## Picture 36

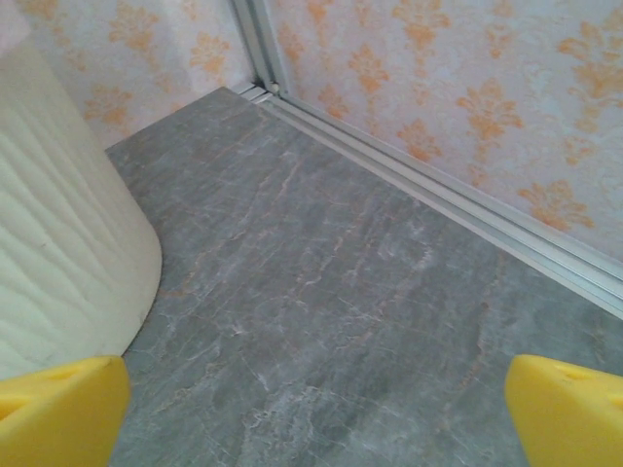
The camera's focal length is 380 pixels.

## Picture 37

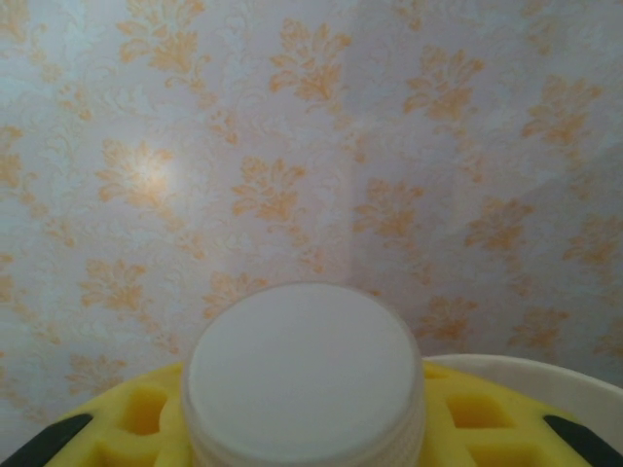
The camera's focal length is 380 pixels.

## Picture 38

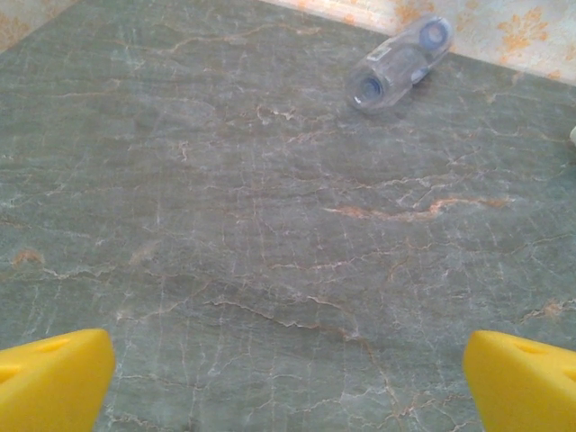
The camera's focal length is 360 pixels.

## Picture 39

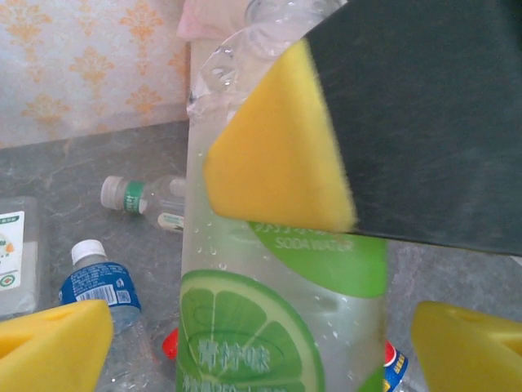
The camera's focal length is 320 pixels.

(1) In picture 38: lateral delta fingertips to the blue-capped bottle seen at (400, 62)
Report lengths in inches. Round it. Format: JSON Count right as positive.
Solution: {"right_in": 4}
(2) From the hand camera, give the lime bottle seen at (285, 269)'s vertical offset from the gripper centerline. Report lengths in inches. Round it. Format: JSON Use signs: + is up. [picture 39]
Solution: {"up_in": 1}
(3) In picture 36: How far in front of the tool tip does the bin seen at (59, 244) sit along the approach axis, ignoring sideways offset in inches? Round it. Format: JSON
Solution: {"answer_in": 4}
